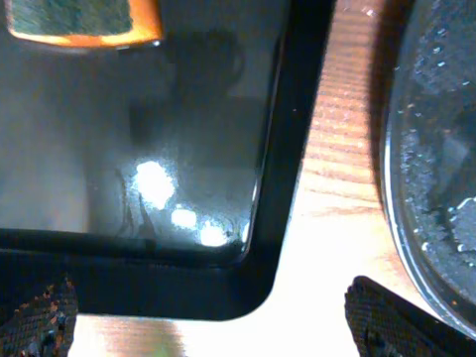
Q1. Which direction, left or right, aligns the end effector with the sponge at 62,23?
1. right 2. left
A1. 2

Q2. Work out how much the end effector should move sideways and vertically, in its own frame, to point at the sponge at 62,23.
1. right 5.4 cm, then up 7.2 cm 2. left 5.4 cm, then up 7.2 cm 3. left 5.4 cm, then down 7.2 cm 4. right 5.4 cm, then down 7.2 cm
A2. 2

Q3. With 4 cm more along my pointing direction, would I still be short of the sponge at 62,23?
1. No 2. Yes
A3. 2

